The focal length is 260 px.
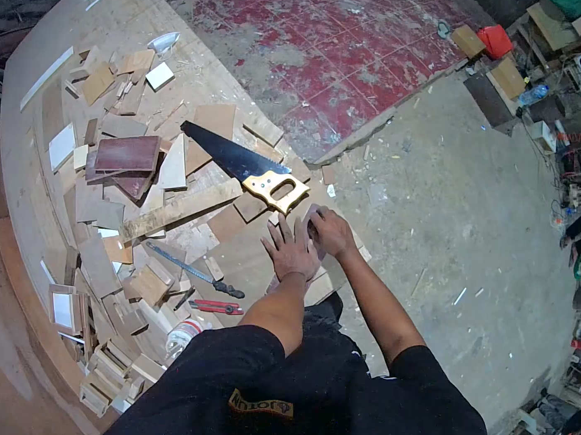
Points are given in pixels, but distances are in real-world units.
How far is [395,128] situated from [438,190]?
1.605 feet

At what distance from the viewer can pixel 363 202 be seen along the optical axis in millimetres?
1452

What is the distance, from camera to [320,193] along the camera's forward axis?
69.2 cm

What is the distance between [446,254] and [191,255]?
1.544 m

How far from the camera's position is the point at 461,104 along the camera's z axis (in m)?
1.508

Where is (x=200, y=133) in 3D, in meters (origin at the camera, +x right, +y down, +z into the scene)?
(-0.263, -0.245, 0.688)

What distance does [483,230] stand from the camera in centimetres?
150.8

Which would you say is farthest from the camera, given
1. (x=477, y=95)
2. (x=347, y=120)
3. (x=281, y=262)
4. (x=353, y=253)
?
(x=477, y=95)

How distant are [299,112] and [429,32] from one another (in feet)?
4.334

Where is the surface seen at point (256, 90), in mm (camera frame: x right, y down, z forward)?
(-197, -729, 1334)

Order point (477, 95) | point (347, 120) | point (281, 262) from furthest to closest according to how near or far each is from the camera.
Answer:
1. point (477, 95)
2. point (347, 120)
3. point (281, 262)

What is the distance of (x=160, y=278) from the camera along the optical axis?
60.1 centimetres

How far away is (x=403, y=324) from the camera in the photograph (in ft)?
1.369

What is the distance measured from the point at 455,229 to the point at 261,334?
1649 millimetres

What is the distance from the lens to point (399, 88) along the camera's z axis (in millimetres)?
1363

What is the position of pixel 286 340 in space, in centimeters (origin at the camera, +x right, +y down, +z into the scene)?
(-0.7, 16.4, 31.3)

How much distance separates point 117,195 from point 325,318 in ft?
2.387

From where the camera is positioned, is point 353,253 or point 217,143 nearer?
point 353,253

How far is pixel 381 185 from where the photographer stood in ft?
4.723

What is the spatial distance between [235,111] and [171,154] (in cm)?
22.8

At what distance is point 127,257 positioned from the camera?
648 mm

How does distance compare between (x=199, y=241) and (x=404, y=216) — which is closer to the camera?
(x=199, y=241)

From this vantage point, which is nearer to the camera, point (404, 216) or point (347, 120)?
point (347, 120)
